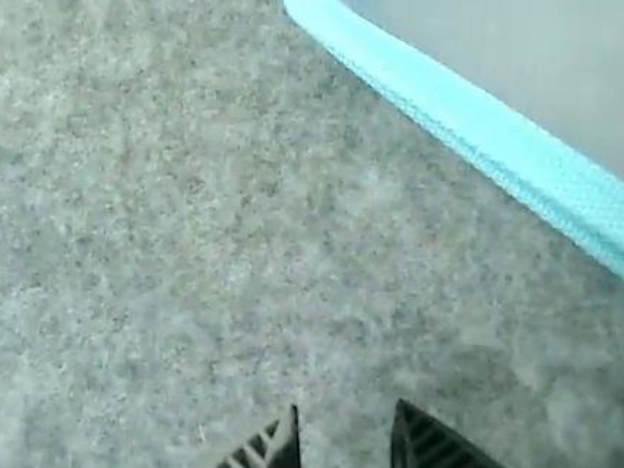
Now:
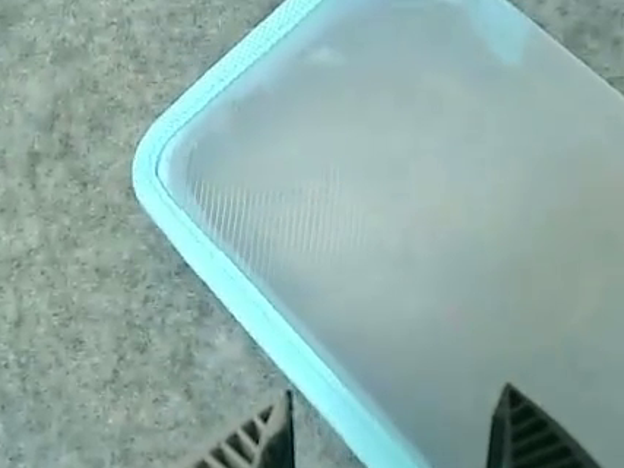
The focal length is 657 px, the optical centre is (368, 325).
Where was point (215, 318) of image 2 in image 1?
[364, 150]
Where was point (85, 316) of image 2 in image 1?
[204, 150]
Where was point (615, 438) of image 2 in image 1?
out of view
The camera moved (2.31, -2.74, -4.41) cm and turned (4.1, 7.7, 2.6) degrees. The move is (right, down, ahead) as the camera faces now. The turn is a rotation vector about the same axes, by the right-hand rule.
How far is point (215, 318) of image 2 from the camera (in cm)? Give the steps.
Match in image 1: (364, 150)
Lens distortion: small
With the camera's turn undone = (364, 150) rotated by (-4.1, -7.7, -2.6) degrees = (269, 200)
Parallax in y = 200 - 318 = -118 px
Pixels from centre = 200 - 325 = -125 px
Depth = (focal length * move down - pixels from centre * move ahead) / parallax = (657 * (-2.74) - (-125) * (-4.41)) / (-118) = (-1800.18 - 551.25) / (-118) = -2351.43 / (-118) = 19.9 cm
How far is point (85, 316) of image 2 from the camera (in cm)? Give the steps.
Match in image 1: (204, 150)
Lens distortion: small
With the camera's turn undone = (204, 150) rotated by (-4.1, -7.7, -2.6) degrees = (103, 203)
Parallax in y = 203 - 316 = -113 px
Pixels from centre = 203 - 325 = -122 px
Depth = (focal length * move down - pixels from centre * move ahead) / parallax = (657 * (-2.74) - (-122) * (-4.41)) / (-113) = (-1800.18 - 538.02) / (-113) = -2338.2 / (-113) = 20.7 cm
